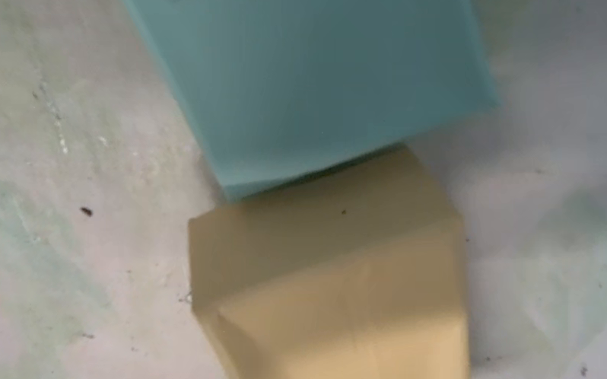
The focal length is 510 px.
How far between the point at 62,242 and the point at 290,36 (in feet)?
0.255

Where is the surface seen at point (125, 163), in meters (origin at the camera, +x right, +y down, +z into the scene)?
(-0.038, -0.005, 0.110)

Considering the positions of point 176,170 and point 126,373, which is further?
point 126,373

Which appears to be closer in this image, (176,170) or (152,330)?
(176,170)

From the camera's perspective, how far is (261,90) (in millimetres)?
83

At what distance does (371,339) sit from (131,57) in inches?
2.62

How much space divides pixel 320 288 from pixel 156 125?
0.047 m

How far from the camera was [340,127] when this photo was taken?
8.6 cm

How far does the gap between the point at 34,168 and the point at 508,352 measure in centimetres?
12.3

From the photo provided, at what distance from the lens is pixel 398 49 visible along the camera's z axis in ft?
0.259

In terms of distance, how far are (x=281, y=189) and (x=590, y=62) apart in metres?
0.062

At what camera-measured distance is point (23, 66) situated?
99mm

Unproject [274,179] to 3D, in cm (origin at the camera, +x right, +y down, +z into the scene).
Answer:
(-0.5, -0.2, 9.2)

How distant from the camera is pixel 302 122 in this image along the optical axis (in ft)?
0.280

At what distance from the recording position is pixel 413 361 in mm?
98

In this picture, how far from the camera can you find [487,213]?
0.115m

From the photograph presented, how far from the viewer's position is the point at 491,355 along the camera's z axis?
0.138 metres

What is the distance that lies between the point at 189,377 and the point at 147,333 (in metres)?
0.018

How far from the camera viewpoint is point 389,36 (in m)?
0.078

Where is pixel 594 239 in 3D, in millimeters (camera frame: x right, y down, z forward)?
(66, 10, 118)
